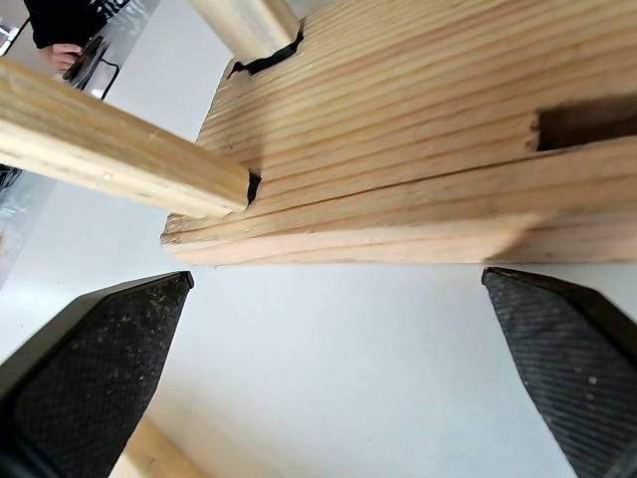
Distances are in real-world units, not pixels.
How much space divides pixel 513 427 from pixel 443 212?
0.061 meters

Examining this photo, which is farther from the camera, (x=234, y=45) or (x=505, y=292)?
(x=234, y=45)

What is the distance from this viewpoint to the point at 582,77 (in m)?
0.080

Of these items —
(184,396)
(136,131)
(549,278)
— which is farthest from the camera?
(184,396)

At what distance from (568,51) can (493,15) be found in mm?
33

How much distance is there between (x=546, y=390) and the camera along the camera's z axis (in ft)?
0.226

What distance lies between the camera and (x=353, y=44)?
138mm

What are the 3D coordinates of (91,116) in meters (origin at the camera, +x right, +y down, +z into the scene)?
(-0.068, -0.041, 0.087)

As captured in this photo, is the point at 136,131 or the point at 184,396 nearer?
the point at 136,131

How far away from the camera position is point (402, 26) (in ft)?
0.411

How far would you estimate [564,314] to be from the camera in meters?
0.062

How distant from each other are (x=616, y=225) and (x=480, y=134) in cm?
4.1

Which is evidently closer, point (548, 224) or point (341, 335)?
point (548, 224)

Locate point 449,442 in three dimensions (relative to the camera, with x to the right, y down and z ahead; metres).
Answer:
(0.035, 0.053, 0.087)

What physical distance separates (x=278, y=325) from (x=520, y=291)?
0.097 m

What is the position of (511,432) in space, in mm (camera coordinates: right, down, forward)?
(49, 47, 81)

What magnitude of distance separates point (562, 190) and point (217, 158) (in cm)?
11.3

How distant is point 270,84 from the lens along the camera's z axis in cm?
16.3

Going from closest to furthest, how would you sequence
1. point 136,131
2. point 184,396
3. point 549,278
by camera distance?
point 549,278, point 136,131, point 184,396

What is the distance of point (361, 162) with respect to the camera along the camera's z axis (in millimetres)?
109

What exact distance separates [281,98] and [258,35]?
0.118ft

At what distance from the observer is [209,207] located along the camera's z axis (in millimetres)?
127

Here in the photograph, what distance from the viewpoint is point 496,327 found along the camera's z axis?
0.092 m
